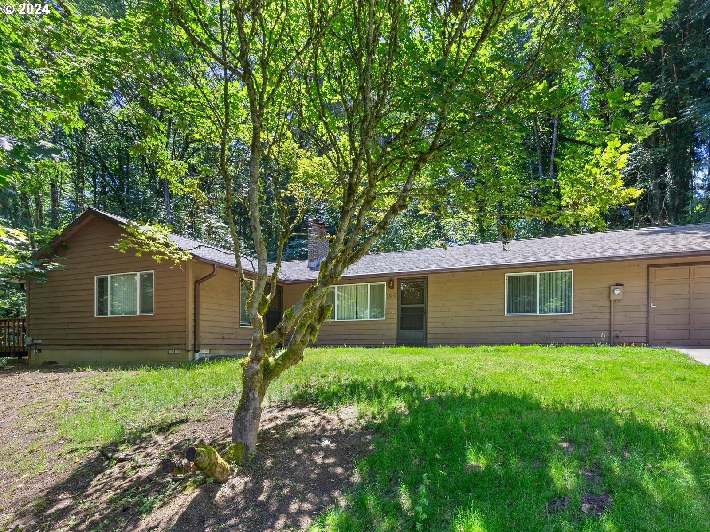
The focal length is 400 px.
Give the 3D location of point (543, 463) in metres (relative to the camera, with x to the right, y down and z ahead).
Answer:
(1.43, 1.50, 3.02)

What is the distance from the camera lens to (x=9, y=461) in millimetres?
4410

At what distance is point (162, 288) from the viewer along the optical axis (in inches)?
390

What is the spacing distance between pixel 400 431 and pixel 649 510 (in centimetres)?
187

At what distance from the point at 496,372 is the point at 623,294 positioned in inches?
230

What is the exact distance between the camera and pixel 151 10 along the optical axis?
4105 millimetres

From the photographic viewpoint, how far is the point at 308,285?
1247 centimetres

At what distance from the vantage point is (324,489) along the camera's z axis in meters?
3.10

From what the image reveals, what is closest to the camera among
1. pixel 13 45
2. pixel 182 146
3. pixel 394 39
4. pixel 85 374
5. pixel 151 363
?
pixel 394 39

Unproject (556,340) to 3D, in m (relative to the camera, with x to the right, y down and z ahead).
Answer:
(5.12, 1.91, 10.15)

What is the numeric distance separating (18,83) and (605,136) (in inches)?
340

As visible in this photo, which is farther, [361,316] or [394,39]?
[361,316]

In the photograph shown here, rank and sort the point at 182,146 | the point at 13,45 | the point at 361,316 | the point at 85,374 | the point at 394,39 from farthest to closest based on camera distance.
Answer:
1. the point at 182,146
2. the point at 361,316
3. the point at 85,374
4. the point at 13,45
5. the point at 394,39

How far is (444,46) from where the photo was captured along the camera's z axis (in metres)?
4.31

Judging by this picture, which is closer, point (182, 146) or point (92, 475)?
point (92, 475)

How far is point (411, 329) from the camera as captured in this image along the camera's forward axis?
11.9 meters

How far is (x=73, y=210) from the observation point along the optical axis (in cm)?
2019

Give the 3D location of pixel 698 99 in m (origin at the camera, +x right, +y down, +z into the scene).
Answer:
(12.34, -6.01, 14.35)

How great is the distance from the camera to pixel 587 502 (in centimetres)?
263

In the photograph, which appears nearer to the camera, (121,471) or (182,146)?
(121,471)

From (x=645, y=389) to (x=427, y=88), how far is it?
4189mm

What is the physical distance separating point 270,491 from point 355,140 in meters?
4.01

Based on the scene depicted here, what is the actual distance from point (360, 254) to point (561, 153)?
18.1 metres
